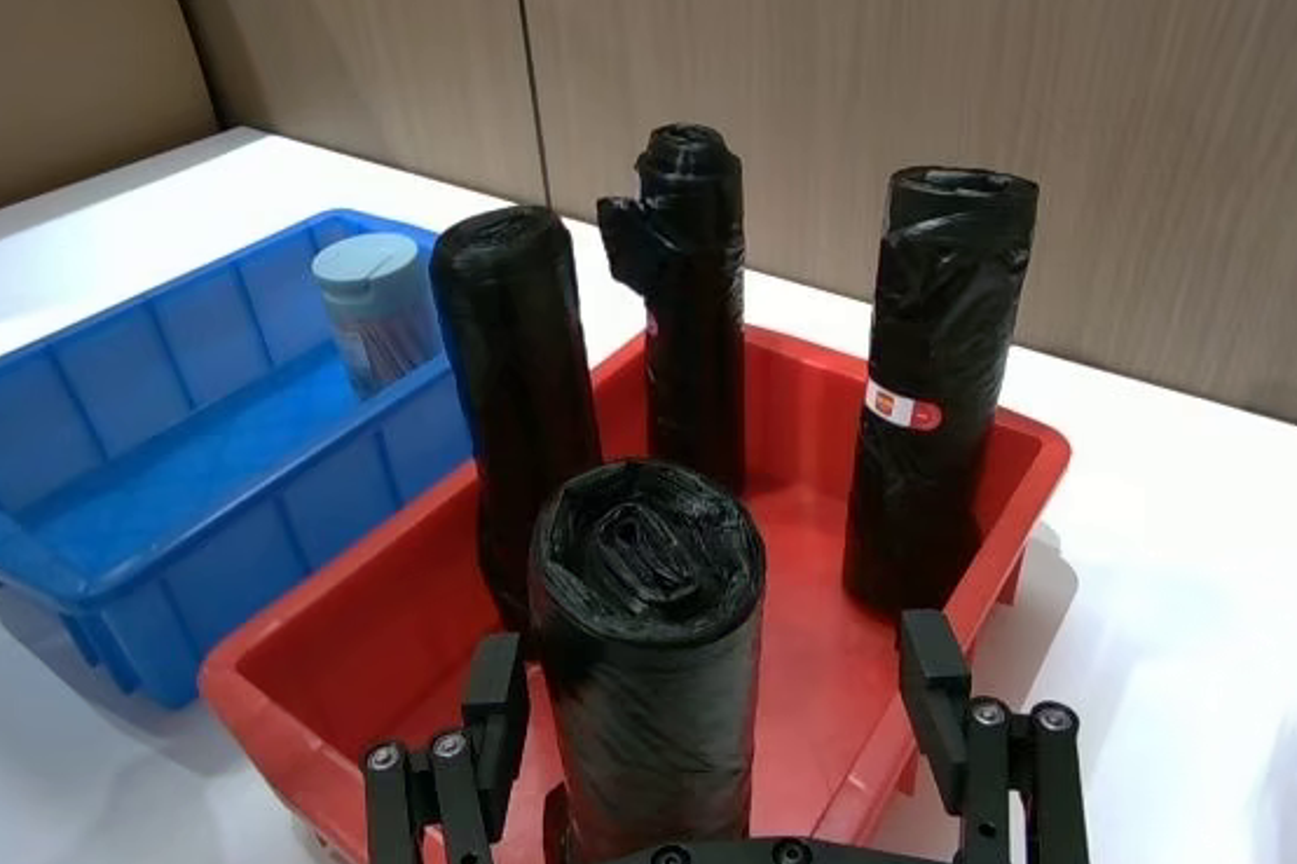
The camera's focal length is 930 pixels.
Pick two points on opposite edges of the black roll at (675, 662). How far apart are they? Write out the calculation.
Physical size ≈ 3.9 cm
Edges: (541, 662), (757, 662)
Size in the image = 757 − 541 = 216 px
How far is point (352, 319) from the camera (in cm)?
42.5
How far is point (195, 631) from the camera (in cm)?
31.5
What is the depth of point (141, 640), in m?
0.30
